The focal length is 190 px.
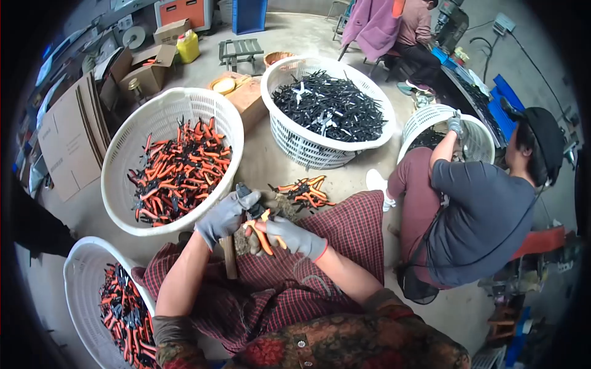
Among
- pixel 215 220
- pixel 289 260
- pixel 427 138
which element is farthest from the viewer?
pixel 427 138

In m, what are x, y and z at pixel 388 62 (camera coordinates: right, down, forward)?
(1.013, -1.512, 1.658)

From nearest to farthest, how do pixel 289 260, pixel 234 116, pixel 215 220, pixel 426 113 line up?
pixel 215 220 → pixel 289 260 → pixel 234 116 → pixel 426 113

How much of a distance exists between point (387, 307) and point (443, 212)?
0.450 meters

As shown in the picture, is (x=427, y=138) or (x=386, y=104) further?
(x=427, y=138)

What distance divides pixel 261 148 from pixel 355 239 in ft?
2.301

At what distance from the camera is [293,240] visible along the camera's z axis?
1.174 feet

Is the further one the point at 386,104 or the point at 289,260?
the point at 386,104

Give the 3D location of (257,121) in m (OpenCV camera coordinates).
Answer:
(-0.252, -0.406, 1.011)

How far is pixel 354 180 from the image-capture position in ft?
3.338

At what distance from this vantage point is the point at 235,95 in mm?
783

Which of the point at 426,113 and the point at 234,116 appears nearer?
the point at 234,116

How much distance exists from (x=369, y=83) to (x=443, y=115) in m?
0.473

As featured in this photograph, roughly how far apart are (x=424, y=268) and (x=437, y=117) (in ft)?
2.279

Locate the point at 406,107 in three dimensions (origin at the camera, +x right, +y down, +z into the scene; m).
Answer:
(0.959, -0.778, 1.419)

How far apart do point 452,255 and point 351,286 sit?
1.163ft

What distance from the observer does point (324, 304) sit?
1.331 ft

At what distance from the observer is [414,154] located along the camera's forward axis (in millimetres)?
604

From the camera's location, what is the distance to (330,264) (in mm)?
364

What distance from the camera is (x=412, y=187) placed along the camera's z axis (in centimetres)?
60.8

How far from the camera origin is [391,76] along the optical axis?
158.9 centimetres

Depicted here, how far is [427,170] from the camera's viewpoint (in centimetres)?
56.2

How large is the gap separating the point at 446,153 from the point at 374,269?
47.1cm
